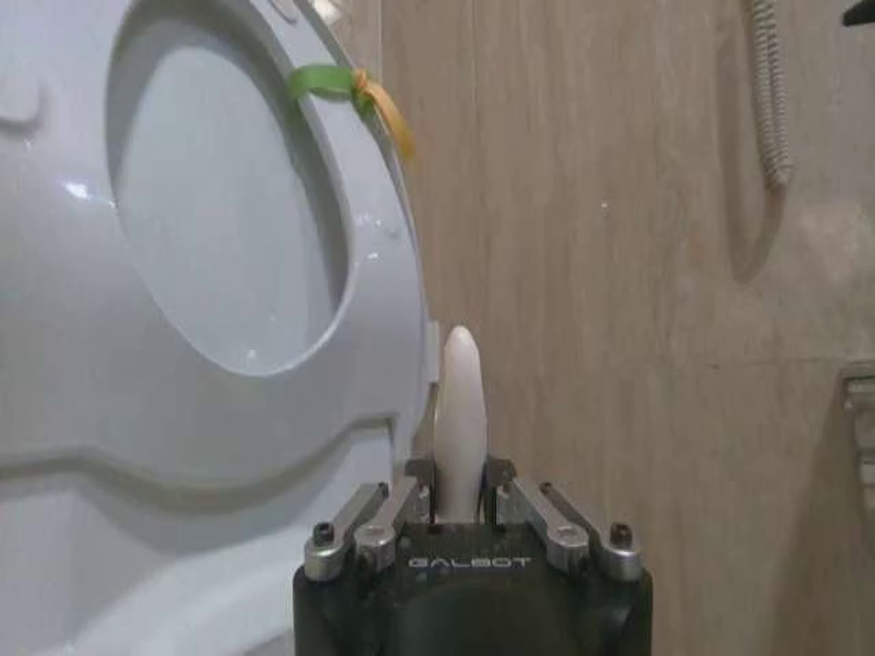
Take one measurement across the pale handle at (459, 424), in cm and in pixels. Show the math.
Physical size ≈ 2.4 cm
Edges: (434, 424), (487, 424)
Size in the image = 487 - 434 = 53 px
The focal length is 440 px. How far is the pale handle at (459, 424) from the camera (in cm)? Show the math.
Depth = focal length × physical size / size in the image = 440 × 2.4 / 53 = 19.9 cm
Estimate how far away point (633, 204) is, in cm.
63.7
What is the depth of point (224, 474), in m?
0.34
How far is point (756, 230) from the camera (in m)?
0.54
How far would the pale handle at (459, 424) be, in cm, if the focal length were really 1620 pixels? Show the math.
Depth = focal length × physical size / size in the image = 1620 × 2.4 / 53 = 73.4 cm
